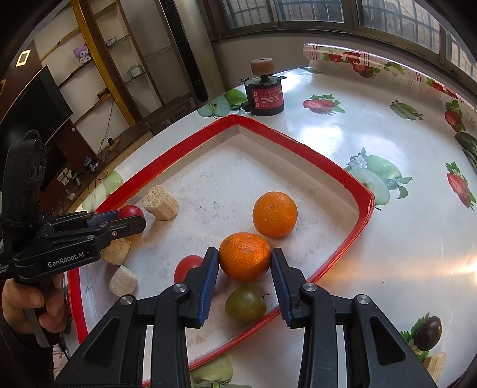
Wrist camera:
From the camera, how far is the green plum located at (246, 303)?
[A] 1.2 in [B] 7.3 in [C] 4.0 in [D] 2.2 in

[C]

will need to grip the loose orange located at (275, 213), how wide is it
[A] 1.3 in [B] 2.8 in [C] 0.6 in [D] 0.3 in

[A]

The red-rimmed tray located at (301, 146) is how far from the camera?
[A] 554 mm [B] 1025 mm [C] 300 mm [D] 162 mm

[D]

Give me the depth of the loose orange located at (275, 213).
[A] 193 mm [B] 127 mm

[B]

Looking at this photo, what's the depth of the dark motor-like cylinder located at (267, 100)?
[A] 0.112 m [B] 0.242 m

[B]

